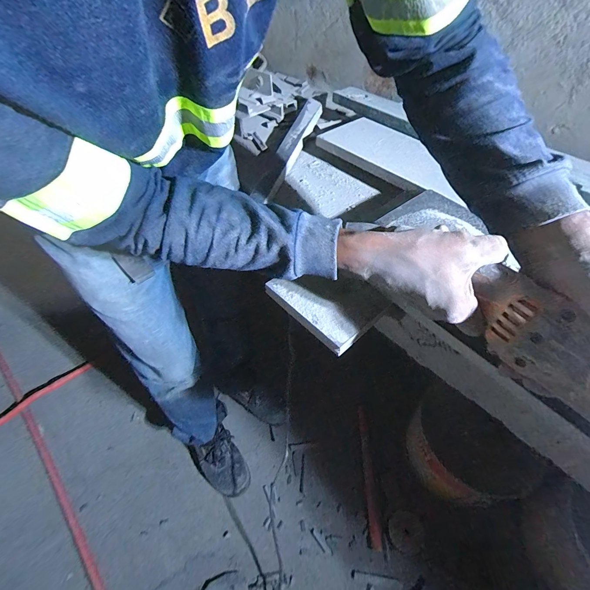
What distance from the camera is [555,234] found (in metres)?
0.242

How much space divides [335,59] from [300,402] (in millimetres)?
1035

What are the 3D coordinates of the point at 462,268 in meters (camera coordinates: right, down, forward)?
(0.142, -0.022, 0.262)

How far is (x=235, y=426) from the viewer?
0.980 meters

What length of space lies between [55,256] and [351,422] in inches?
36.32

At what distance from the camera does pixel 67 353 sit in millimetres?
1410

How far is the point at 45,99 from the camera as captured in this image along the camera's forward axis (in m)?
0.187

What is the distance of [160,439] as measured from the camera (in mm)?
1041

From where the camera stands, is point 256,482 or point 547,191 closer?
point 547,191

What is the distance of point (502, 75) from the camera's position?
0.272m

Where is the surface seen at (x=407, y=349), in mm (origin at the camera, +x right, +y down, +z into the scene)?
(175, 84, 480)

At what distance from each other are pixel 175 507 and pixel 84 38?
107.1 centimetres

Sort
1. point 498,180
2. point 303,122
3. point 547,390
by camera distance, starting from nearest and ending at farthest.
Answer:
point 547,390
point 498,180
point 303,122

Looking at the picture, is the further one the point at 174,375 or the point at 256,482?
the point at 256,482

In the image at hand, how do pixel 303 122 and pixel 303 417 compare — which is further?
pixel 303 417

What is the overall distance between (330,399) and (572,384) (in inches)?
35.73

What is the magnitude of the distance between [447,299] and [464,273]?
28mm

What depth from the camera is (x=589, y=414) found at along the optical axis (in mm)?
226

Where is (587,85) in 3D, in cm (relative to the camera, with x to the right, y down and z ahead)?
(48.7, -34.8, 51.5)

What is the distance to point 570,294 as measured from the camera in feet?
0.774

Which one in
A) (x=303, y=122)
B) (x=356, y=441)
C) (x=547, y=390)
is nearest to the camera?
(x=547, y=390)

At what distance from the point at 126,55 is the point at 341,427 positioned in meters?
1.053

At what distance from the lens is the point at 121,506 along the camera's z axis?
2.909ft
